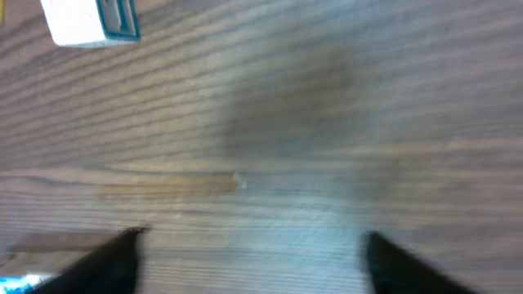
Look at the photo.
Which horizontal and vertical shift centers the end effector on the whitish bone cube at pixel (90, 23)? Roughly is fine.
Left by 0.08m, up by 0.07m
How much further along its pointing direction must the tool tip go to reach the level of the whitish bone cube at pixel (90, 23)? Roughly is fine.
0.07m
